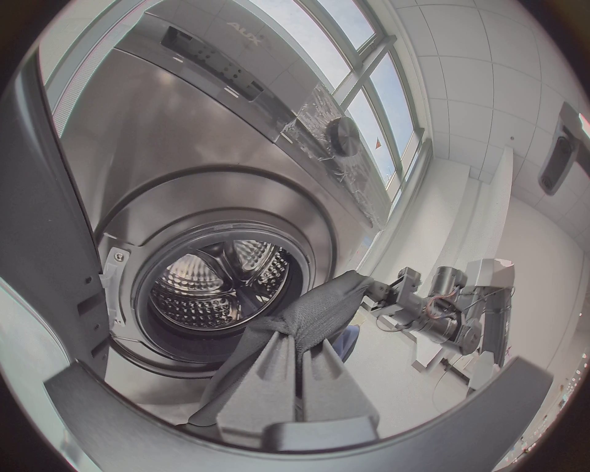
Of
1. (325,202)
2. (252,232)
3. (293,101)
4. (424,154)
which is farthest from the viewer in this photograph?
(424,154)

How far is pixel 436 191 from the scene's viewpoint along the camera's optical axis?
1792 mm

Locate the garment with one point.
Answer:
(319, 313)

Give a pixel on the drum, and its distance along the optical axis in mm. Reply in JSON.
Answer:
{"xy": [215, 286], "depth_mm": 542}

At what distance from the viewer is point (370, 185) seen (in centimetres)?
29.7

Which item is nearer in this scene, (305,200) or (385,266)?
(305,200)

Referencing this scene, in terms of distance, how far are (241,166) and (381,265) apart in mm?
2317

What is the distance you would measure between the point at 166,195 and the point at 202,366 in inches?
14.43

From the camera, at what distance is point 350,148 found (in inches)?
8.26

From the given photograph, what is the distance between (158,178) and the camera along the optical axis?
0.120 meters

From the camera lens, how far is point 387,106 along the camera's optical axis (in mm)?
1221

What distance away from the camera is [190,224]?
16.0 centimetres

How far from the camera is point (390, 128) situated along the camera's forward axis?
1375 mm

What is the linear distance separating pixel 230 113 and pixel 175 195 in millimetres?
100

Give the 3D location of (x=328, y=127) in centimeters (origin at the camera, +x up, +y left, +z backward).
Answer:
(14.6, -4.6, -18.8)

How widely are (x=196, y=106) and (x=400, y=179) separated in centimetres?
239.0

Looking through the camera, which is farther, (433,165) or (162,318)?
(433,165)

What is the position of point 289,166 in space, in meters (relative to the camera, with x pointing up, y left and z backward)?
(0.086, 0.006, -0.190)

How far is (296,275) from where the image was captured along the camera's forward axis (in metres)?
0.337
